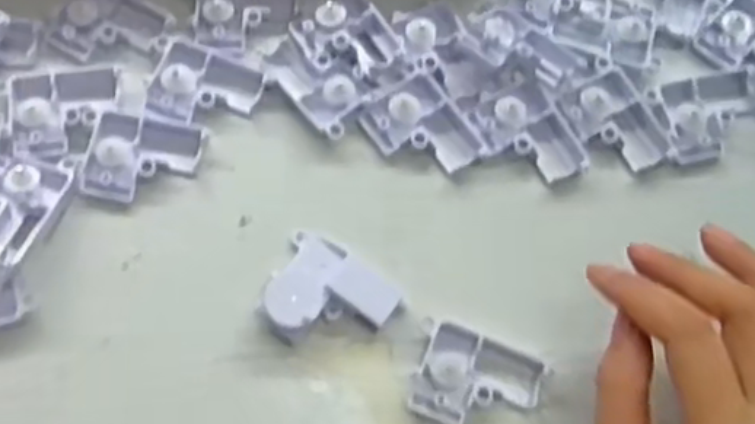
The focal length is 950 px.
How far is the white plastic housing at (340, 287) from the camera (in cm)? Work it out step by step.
Opposite edges: (261, 298), (402, 298)
True span ≈ 5.5 cm
Span in the image = 402 - 261 = 141 px
Distance = focal length × true span / span in the image = 950 × 5.5 / 141 = 37.1 cm
